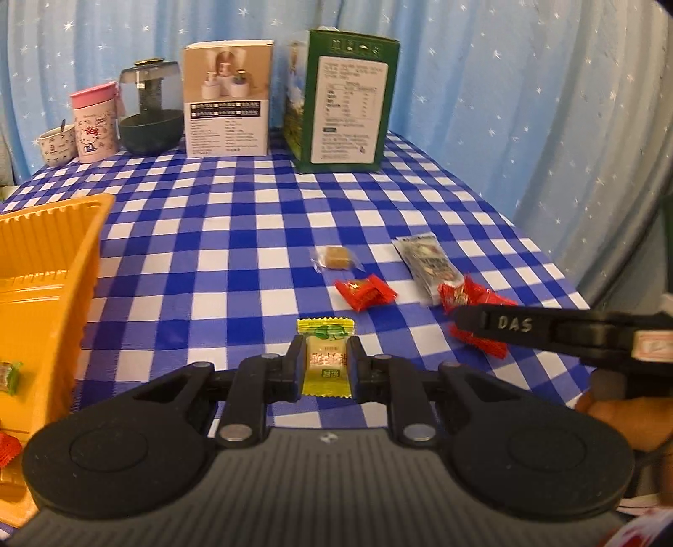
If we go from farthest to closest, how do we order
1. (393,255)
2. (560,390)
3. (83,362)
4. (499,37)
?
(499,37)
(393,255)
(560,390)
(83,362)

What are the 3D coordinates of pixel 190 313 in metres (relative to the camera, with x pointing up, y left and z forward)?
(-0.037, 0.107, 0.226)

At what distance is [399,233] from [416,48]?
1.821 ft

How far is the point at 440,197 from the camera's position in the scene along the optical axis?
415mm

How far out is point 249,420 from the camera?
64 millimetres

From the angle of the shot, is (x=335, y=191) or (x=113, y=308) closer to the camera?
(x=113, y=308)

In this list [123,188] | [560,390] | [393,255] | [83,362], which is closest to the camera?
[83,362]

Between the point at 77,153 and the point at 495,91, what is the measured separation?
3.151ft

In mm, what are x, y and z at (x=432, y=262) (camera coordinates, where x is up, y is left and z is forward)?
(3, -94, 275)

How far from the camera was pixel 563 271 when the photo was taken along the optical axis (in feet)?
2.872

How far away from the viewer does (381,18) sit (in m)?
0.489

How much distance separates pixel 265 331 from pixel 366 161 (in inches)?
12.23

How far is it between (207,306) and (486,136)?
785 millimetres

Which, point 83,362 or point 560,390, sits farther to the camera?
point 560,390

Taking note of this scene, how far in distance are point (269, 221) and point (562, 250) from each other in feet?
3.248

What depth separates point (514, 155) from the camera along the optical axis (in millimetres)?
748

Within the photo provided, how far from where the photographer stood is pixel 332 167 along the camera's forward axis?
431 mm

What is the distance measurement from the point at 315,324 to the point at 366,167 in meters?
0.342

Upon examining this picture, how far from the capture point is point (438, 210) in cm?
38.6

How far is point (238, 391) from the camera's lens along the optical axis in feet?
0.249

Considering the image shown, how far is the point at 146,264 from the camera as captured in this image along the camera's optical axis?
0.849 ft

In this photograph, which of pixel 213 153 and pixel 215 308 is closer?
pixel 215 308

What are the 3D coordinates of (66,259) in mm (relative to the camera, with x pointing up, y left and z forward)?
(7, 256, 228)
